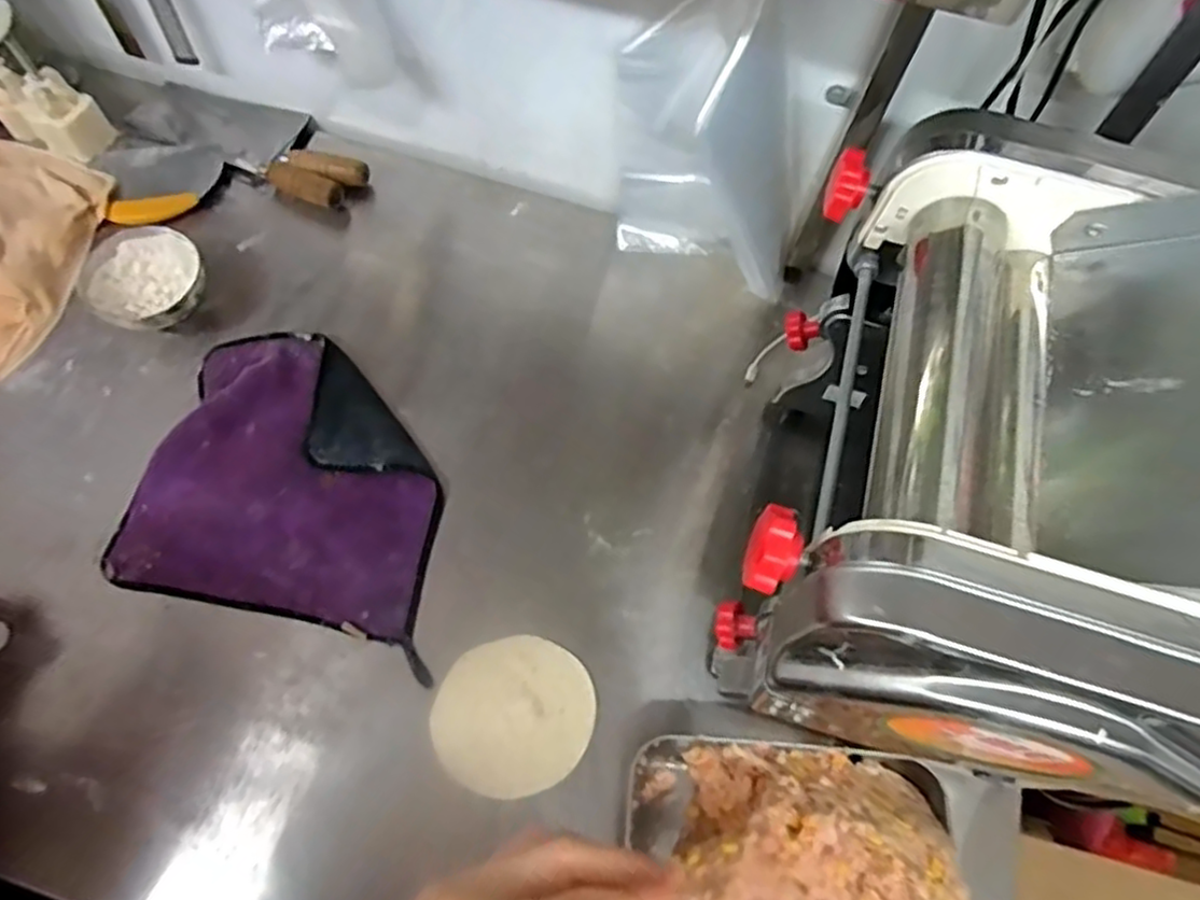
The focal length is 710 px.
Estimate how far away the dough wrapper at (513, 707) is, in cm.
60.9
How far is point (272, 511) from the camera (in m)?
0.675
